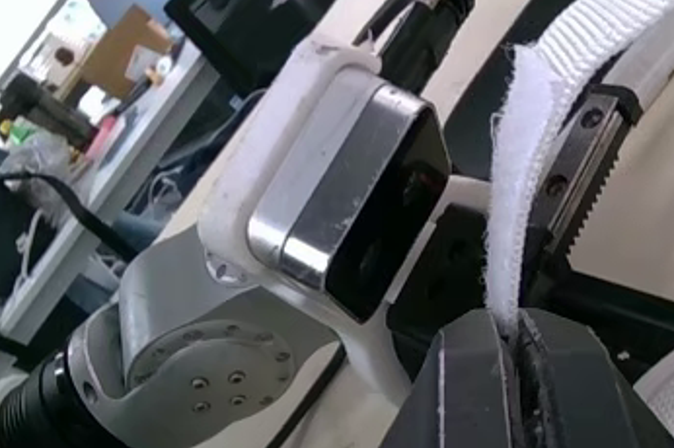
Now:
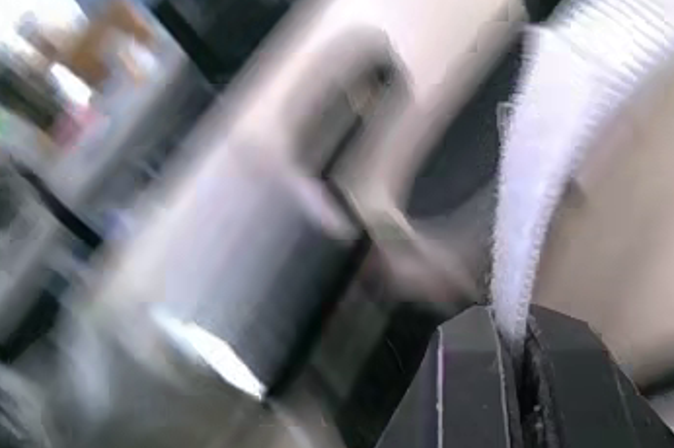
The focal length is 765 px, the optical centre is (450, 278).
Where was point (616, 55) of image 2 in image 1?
moved
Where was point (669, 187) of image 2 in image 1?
out of view
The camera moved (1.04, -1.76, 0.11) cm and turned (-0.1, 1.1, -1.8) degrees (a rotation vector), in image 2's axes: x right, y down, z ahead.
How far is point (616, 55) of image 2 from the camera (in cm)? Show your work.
In image 1: it moved, so can't triangulate
Estimated depth: about 7.3 cm
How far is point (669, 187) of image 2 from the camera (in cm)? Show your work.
In image 1: out of view, so can't triangulate
Estimated depth: about 24.2 cm
